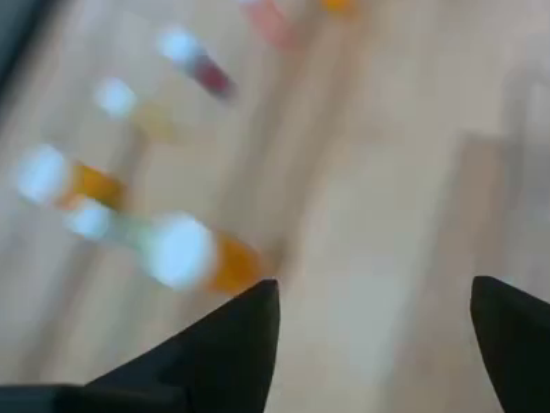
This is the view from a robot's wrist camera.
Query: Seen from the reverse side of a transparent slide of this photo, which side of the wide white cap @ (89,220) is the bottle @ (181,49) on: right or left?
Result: Left.
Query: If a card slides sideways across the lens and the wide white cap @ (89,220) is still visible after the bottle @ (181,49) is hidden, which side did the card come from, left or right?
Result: Right.
